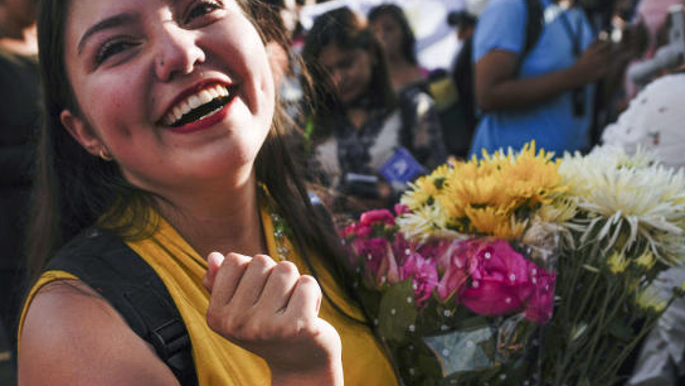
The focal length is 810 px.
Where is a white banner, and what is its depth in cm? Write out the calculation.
Pixel: (412, 0)
Opposite edges: (305, 8), (464, 8)
Size in pixels = 464 - 305 = 159 px
Physical size ≈ 97.4 cm
Depth = focal length · physical size / size in pixels = 810 · 97.4 / 159 = 496.2 cm
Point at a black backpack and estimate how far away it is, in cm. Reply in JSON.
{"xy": [170, 346], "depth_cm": 83.8}
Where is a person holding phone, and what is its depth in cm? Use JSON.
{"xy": [547, 42], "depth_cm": 201.2}
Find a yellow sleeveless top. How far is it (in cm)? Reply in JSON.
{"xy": [248, 371], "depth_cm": 89.3}
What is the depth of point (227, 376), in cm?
87.1
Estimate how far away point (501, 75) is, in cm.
198.5
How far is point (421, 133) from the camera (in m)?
2.213
